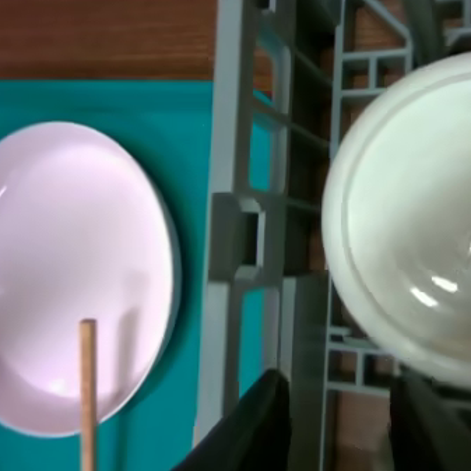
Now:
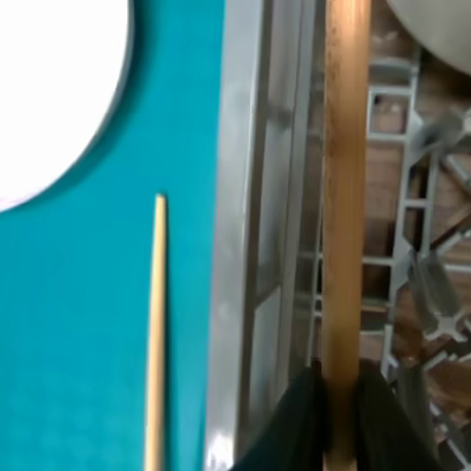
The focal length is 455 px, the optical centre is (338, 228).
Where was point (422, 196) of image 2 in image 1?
hidden
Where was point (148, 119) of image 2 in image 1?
[193, 350]
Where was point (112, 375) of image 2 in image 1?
out of view
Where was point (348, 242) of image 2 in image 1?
moved
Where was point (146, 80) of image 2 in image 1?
[192, 319]
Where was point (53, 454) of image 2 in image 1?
out of view
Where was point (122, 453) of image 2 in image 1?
out of view
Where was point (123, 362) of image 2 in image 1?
out of view
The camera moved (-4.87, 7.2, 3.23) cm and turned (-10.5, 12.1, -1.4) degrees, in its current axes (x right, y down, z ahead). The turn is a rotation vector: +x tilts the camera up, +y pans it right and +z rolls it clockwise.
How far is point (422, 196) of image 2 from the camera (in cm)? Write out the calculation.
Match in image 1: hidden, so can't triangulate
Estimated depth ≈ 19.4 cm
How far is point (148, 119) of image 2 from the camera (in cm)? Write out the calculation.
Match in image 1: (193, 350)
Lens distortion: small
Corrected for the turn = (193, 350) rotated by (10.5, -12.1, 1.4) degrees = (82, 266)
Parallax in y = 266 − 119 = 147 px
Pixels from centre = 266 − 228 = 38 px
Depth = (focal length × move down − pixels from centre × move ahead) / parallax = (455 × 7.2 − 38 × 3.23) / 147 = (3276 − 122.74) / 147 = 3153.26 / 147 = 21.5 cm
